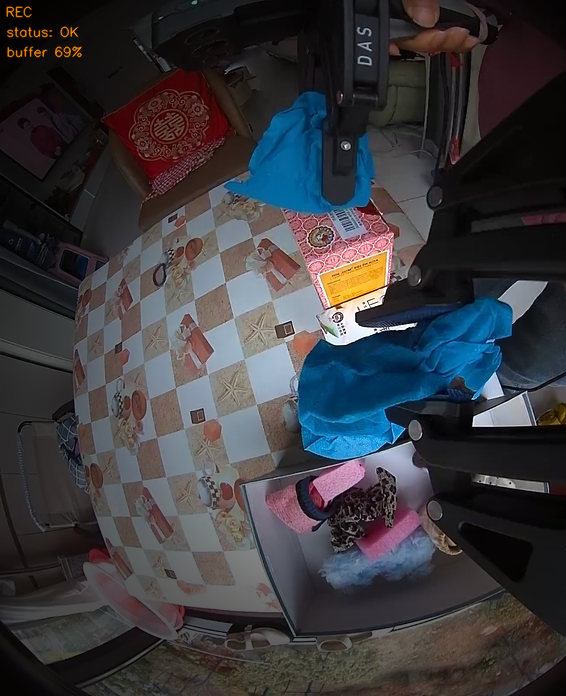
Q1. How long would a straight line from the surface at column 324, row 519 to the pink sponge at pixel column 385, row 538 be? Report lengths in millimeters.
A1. The distance from the surface at column 324, row 519 to the pink sponge at pixel column 385, row 538 is 70mm.

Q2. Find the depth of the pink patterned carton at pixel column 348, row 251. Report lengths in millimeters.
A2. The distance between the lens and the pink patterned carton at pixel column 348, row 251 is 199mm.

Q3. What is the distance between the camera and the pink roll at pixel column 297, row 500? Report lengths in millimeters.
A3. From the viewpoint of this photo, the pink roll at pixel column 297, row 500 is 252mm away.

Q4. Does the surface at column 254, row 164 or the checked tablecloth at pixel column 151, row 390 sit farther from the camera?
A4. Of the surface at column 254, row 164 and the checked tablecloth at pixel column 151, row 390, the one sitting further away is the checked tablecloth at pixel column 151, row 390.

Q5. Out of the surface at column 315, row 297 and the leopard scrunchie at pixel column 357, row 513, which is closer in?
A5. Of the surface at column 315, row 297 and the leopard scrunchie at pixel column 357, row 513, the one in front from the camera's view is the leopard scrunchie at pixel column 357, row 513.

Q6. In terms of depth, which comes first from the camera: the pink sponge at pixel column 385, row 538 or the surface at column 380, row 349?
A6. Looking at the pink sponge at pixel column 385, row 538 and the surface at column 380, row 349, what sits nearer the lens is the surface at column 380, row 349.

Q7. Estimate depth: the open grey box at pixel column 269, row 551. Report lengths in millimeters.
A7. The z-distance from the camera to the open grey box at pixel column 269, row 551 is 218mm.

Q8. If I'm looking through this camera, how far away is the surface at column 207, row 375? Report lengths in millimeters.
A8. From the look of it, the surface at column 207, row 375 is 373mm from the camera.

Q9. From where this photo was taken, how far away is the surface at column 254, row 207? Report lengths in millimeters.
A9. The camera sees the surface at column 254, row 207 at a depth of 428mm.

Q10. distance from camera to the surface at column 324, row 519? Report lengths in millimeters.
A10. The surface at column 324, row 519 appears at a camera distance of 247mm.

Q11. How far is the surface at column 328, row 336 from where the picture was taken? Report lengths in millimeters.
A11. Relative to the camera, the surface at column 328, row 336 sits at a depth of 274mm.

